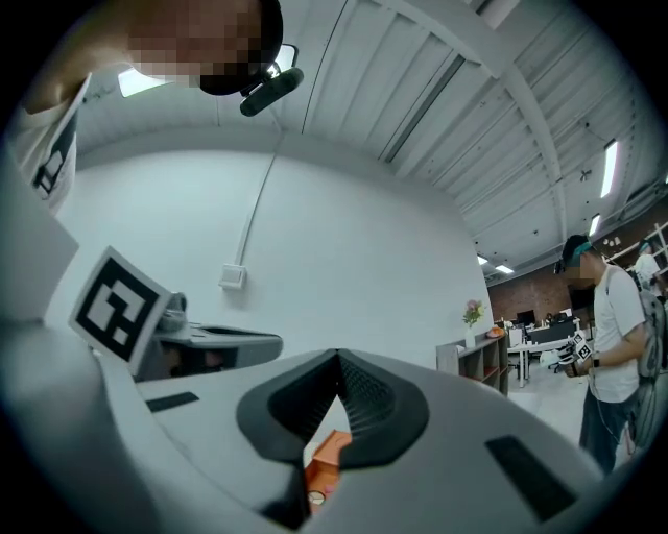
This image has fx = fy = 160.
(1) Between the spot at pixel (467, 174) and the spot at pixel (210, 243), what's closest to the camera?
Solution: Looks like the spot at pixel (210, 243).
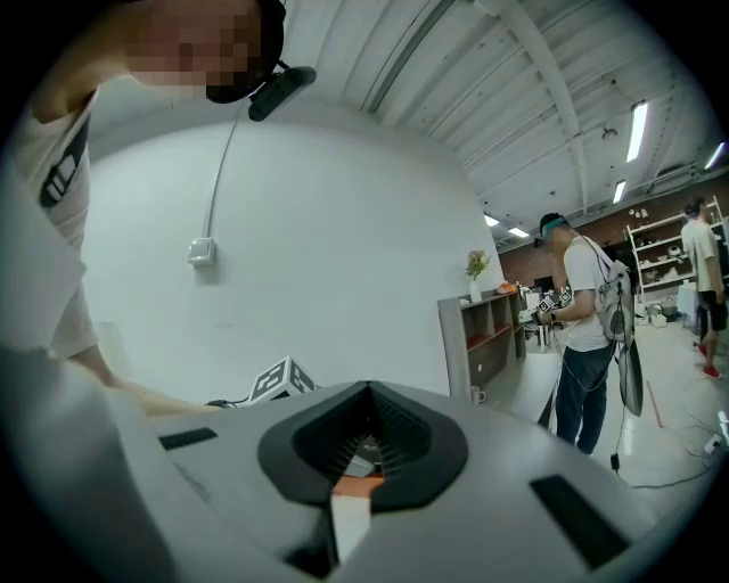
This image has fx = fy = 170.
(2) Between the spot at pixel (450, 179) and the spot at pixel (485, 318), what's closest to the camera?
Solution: Looks like the spot at pixel (485, 318).
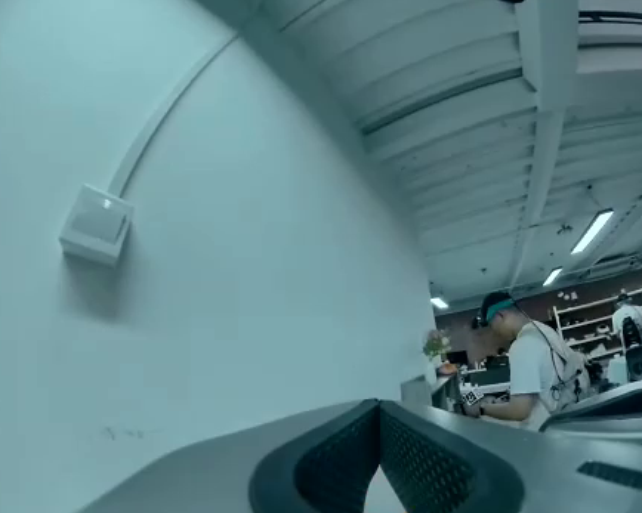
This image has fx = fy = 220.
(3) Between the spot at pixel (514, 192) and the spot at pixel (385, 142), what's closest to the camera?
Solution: Looks like the spot at pixel (385, 142).
